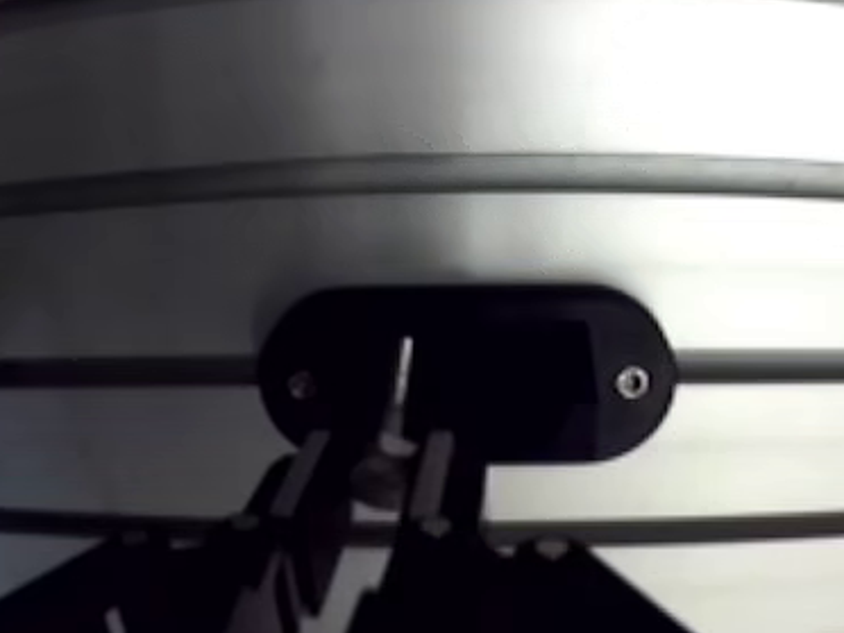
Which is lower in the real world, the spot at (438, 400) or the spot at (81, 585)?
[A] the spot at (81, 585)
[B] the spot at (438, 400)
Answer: B
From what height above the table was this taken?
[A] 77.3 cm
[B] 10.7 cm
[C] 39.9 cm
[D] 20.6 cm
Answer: D
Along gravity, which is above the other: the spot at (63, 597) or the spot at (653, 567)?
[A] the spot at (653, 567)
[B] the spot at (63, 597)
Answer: B
